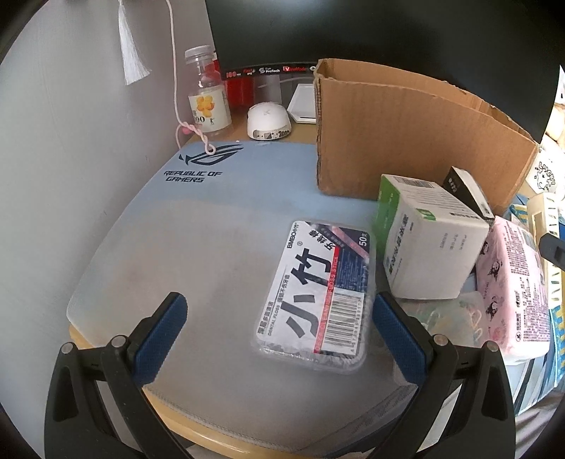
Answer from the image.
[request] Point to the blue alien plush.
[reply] Not visible.
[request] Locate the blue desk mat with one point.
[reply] column 226, row 212
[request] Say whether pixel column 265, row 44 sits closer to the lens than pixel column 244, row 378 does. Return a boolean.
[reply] False
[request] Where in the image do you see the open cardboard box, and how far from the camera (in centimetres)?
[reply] column 417, row 141, 12.3 cm
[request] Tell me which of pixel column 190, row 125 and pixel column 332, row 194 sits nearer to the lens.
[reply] Pixel column 332, row 194.
